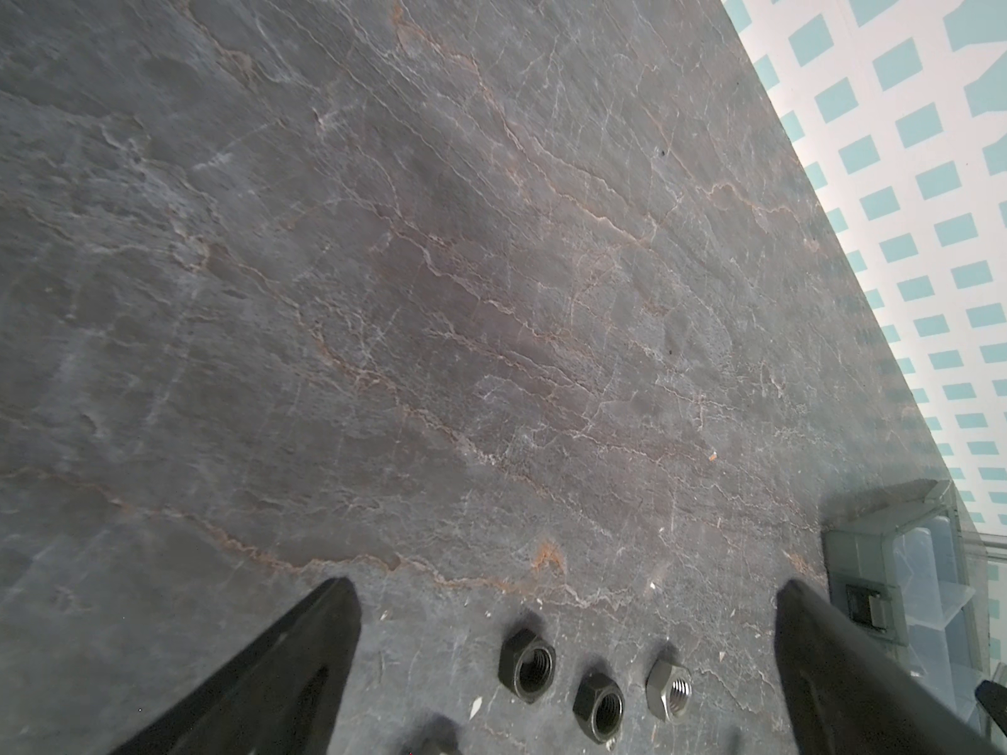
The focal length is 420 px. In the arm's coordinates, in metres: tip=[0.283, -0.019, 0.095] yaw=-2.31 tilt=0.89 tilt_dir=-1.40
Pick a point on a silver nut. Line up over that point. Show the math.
Silver nut: at (668, 682)
Spot straight below the gripper: (418, 545)
Gap right in the picture ≈ 0.130 m
Gap up in the picture ≈ -0.076 m
Picture right, in the arm's axes = (cos(yaw), sin(yaw)) = (cos(-2.31), sin(-2.31)) = (-0.674, -0.739)
Picture up, in the arm's axes = (-sin(yaw), cos(yaw)) = (0.739, -0.674)
Move = gap right × picture right + gap up × picture up = 0.130 × (-0.674, -0.739) + (-0.076) × (0.739, -0.674) = (-0.144, -0.045) m
Target = tip + move = (0.283, -0.019) + (-0.144, -0.045) = (0.139, -0.064) m
Length of the move = √((-0.144)² + (-0.045)²) = 0.151 m
Lined up to begin with (within 0.02 m)? 0.151 ≥ 0.02, so no
